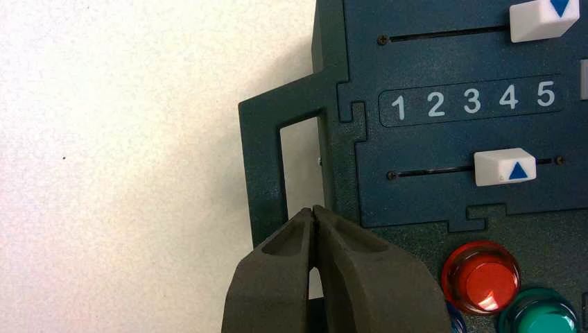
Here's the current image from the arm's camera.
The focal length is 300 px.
Question: distance camera the surface at (543, 238)
Answer in centimeters. Round it. Number only.
Answer: 11

Question: Of the surface at (536, 252) and the surface at (140, 25), which has the smaller depth?
Answer: surface at (536, 252)

Question: Say the depth of the surface at (201, 110). Answer in centimeters. Round it. Number only.
Answer: 19

Question: is the camera less than 10 centimetres away from the surface at (244, 59)
Write 1 for yes and 0 for no.
Answer: 0

